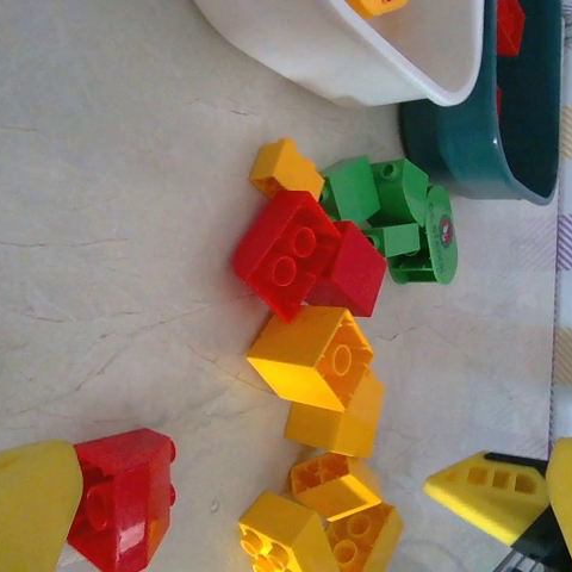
Question: To make the green lego seen at (399, 238) bump the red lego seen at (287, 247) by a sideways shove, should the shove go rightward or leftward, as the camera sees it?
Answer: leftward

Question: If the green lego seen at (399, 238) is tapped gently on its right side as the camera sees it, so it shifts a bit, are the red lego seen at (287, 247) and the green lego seen at (399, 238) further apart or closer together afterwards?
Answer: closer together

